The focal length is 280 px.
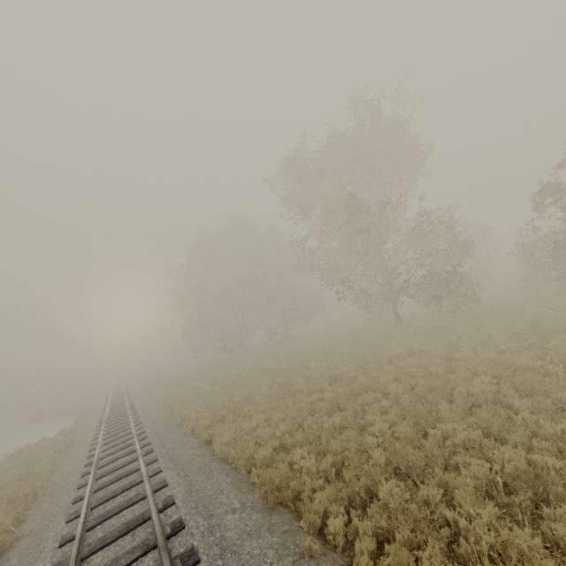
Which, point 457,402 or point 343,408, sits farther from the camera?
point 343,408

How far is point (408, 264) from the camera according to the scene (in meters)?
24.9

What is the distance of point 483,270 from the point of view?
31.8m

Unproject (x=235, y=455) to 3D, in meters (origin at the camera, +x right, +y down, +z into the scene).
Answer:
(-1.44, 5.28, 8.64)

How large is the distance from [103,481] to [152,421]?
7000 millimetres

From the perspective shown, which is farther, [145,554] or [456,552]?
[145,554]

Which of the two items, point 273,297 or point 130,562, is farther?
point 273,297

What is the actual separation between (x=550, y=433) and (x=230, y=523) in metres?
6.84

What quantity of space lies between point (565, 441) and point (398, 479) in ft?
11.4

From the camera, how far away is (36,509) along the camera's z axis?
965 cm

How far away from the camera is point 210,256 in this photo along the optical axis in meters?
34.4

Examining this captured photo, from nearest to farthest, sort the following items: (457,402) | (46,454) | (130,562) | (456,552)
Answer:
(456,552) → (130,562) → (457,402) → (46,454)

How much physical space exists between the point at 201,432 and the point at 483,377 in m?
10.2

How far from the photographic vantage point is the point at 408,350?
14039 mm

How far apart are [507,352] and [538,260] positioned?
12.1 metres

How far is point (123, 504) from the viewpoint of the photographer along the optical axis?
7629 mm

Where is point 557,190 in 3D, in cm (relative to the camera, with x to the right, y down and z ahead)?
(1310, -441, 1350)

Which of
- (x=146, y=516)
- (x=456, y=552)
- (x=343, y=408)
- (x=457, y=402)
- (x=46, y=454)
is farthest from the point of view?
(x=46, y=454)

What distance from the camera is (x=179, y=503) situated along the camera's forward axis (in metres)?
6.93

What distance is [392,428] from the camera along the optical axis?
27.0ft

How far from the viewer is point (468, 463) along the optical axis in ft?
19.4

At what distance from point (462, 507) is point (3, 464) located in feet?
84.9
